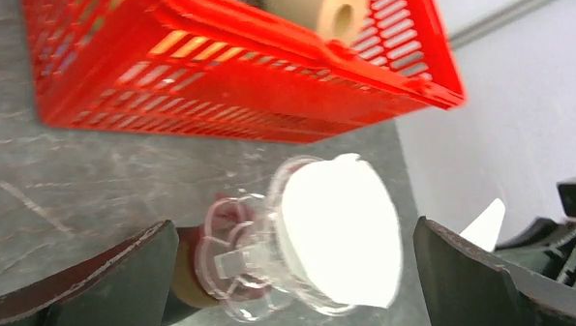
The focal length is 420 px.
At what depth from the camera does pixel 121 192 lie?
1.322 ft

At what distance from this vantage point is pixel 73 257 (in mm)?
351

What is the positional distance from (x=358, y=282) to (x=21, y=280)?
25.7cm

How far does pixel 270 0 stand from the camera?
1.824ft

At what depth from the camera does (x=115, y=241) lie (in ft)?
1.26

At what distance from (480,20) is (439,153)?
292 millimetres

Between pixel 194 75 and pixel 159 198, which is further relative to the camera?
pixel 159 198

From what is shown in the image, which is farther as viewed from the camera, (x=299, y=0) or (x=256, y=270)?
(x=299, y=0)

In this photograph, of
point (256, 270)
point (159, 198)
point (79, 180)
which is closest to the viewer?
point (256, 270)

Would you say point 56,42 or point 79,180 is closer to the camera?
point 56,42

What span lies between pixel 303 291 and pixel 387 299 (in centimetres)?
6.2

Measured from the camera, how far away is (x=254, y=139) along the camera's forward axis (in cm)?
55.4

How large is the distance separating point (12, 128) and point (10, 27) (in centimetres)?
9.7

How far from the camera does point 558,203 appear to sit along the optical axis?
748 mm

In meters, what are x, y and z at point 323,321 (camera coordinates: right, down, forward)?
(0.048, 0.213, 0.552)

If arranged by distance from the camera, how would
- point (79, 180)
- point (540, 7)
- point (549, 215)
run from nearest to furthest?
1. point (79, 180)
2. point (549, 215)
3. point (540, 7)

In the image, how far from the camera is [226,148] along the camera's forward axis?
0.53m

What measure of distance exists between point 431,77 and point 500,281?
49.4 centimetres

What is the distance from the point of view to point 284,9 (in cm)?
54.5

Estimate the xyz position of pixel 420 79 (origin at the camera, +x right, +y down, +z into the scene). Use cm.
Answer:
(13.2, -8.3, 41.4)

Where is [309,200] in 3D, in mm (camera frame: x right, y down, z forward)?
(12, 21, 236)

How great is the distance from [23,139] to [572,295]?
1.292 feet

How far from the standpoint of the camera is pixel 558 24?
789 mm
